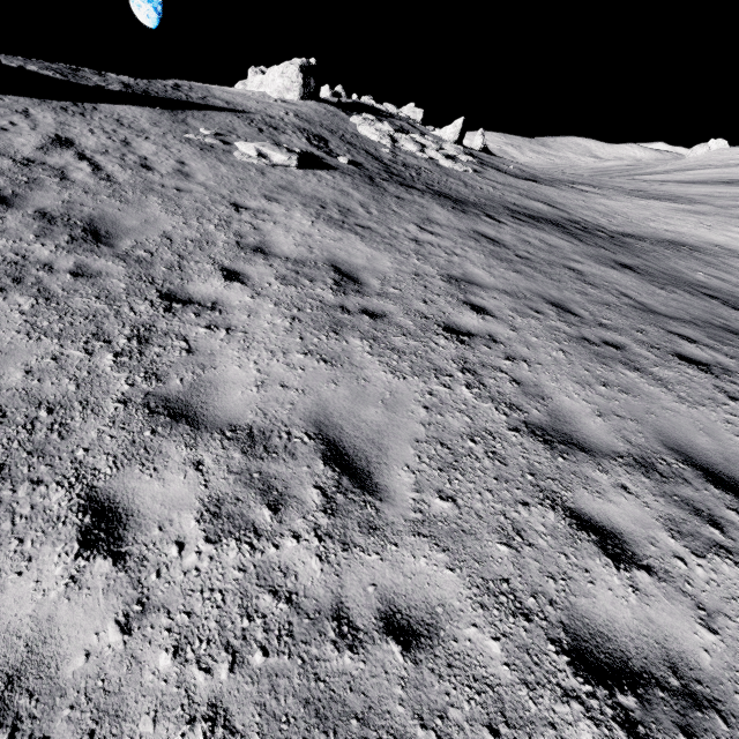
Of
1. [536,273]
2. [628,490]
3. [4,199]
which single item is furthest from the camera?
[536,273]

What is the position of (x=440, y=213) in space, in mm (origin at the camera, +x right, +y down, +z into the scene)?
(2254, -4965, 11727)

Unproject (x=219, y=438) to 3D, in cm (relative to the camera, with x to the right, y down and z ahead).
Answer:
(-142, 65, 350)

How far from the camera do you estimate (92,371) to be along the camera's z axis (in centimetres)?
392

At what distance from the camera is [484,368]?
5.04 metres

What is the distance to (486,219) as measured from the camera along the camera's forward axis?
1235 cm

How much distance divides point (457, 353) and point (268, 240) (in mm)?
4469

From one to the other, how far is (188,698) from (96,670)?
1.88ft

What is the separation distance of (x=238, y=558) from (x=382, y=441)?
1.64 metres

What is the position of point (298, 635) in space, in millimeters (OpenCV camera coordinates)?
(-461, 1729, 2400)

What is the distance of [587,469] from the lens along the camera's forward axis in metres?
3.87

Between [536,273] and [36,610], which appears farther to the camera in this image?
[536,273]

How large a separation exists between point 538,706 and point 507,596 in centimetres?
61

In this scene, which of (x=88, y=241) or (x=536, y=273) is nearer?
(x=88, y=241)

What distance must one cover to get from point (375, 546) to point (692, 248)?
19.3 meters

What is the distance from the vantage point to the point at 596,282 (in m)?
9.02

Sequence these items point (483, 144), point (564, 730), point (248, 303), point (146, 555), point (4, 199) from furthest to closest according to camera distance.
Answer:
point (483, 144) > point (4, 199) > point (248, 303) > point (146, 555) > point (564, 730)

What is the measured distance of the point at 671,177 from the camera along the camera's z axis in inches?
2029

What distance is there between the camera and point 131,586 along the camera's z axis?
8.18 ft

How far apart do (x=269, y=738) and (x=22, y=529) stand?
7.36 ft

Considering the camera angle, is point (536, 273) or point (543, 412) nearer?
point (543, 412)

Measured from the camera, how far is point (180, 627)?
2.35 meters

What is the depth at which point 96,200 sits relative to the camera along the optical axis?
7.03 metres
